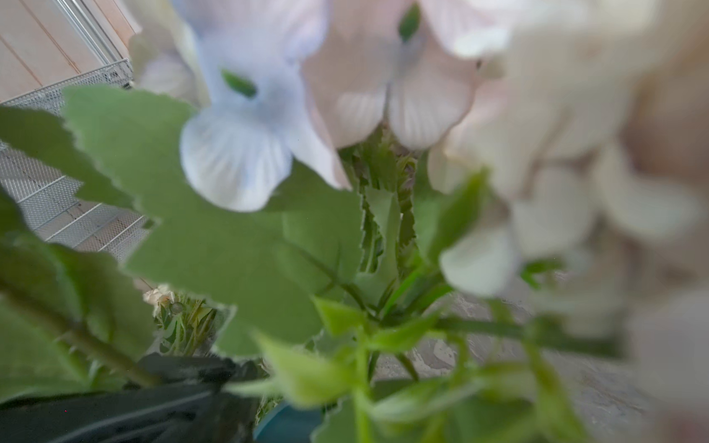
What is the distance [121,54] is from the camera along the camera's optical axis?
2.121ft

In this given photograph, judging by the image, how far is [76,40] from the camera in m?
0.609

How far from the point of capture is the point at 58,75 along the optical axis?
0.588m

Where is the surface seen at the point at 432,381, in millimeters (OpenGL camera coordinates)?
(22, -42, -81)

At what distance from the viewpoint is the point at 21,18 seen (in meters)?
0.545

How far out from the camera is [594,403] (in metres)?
0.261

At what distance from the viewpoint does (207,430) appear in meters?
0.066

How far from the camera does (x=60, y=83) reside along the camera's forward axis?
1.924ft

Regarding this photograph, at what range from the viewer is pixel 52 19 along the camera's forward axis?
0.579 meters

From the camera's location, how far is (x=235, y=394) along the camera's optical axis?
0.256 ft

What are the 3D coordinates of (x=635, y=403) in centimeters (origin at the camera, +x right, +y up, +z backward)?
(24.8, -15.0, -25.2)

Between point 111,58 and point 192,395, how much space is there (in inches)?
33.83

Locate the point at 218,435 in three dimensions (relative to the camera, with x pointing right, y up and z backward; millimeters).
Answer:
(-32, -47, -67)

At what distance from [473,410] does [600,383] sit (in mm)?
294
